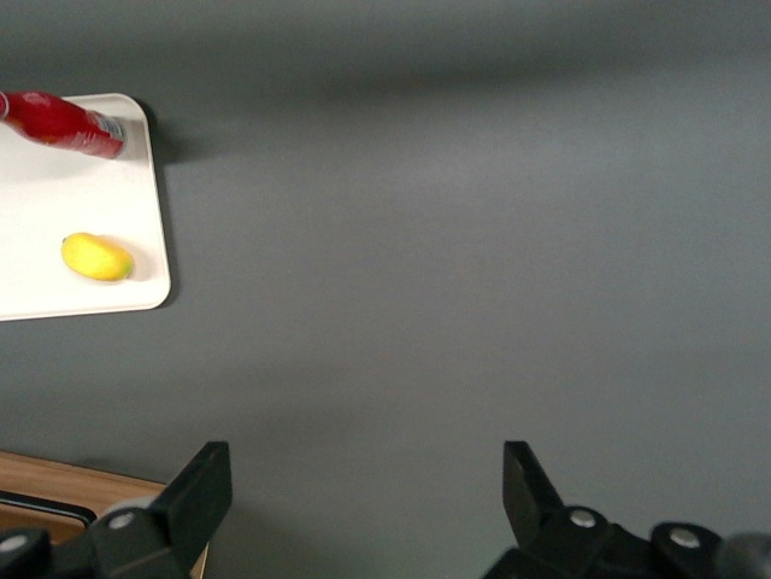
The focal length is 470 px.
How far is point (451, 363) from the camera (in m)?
0.63
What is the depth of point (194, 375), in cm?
62.4
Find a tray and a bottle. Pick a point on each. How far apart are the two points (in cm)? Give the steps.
Tray: pixel (57, 193), depth ≈ 58.5 cm
Bottle: pixel (41, 117), depth ≈ 43.7 cm
Difference across the image ≈ 10.1 cm
Depth difference = 58.5 - 43.7 = 14.8 cm
Straight-line distance = √(difference across the image² + depth difference²) = √(10.1² + 14.8²) = 17.9 cm
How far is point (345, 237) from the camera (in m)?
0.60
